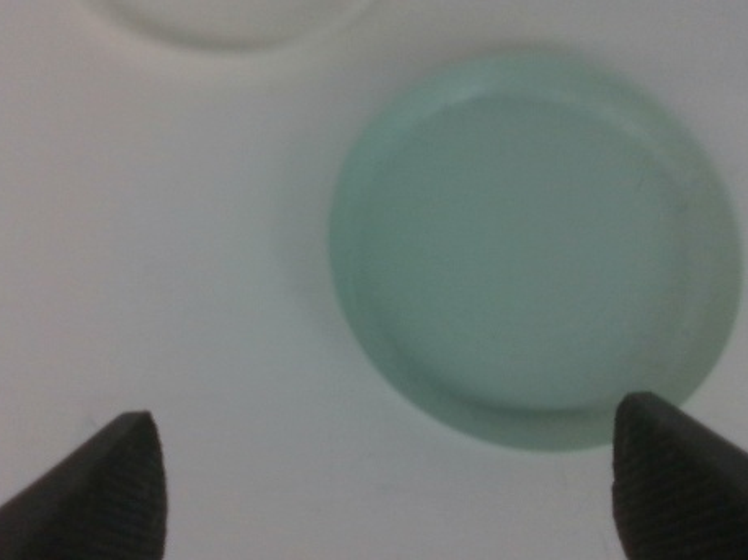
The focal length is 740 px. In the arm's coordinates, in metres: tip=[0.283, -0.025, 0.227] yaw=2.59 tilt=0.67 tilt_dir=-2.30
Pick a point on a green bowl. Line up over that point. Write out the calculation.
Green bowl: at (538, 266)
Where the gripper would land: (324, 479)
Error right in the picture ~ 0.101 m
Error up in the picture ~ 0.093 m
Picture right, in the arm's axes = (cos(yaw), sin(yaw)) = (cos(2.59), sin(2.59)) = (-0.852, 0.524)
Picture up, in the arm's axes = (-sin(yaw), cos(yaw)) = (-0.524, -0.852)
Move = error right * picture right + error up * picture up = 0.101 * (-0.852, 0.524) + 0.093 * (-0.524, -0.852) = (-0.135, -0.026) m
New position = tip + move = (0.283, -0.025) + (-0.135, -0.026) = (0.148, -0.051) m
Length of the move = sqrt((-0.135)**2 + (-0.026)**2) = 0.137 m
Already lined up (within 0.02 m)? 0.137 >= 0.02, so no
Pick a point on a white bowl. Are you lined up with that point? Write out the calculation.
White bowl: at (232, 5)
Where the gripper would land: (324, 479)
Error right in the picture ~ -0.043 m
Error up in the picture ~ 0.232 m
Picture right, in the arm's axes = (cos(yaw), sin(yaw)) = (cos(2.59), sin(2.59)) = (-0.852, 0.524)
Picture up, in the arm's axes = (-sin(yaw), cos(yaw)) = (-0.524, -0.852)
Move = error right * picture right + error up * picture up = -0.043 * (-0.852, 0.524) + 0.232 * (-0.524, -0.852) = (-0.085, -0.220) m
New position = tip + move = (0.283, -0.025) + (-0.085, -0.220) = (0.198, -0.245) m
Length of the move = sqrt((-0.085)**2 + (-0.220)**2) = 0.236 m
Lined up (within 0.02 m)? 0.236 >= 0.02, so no
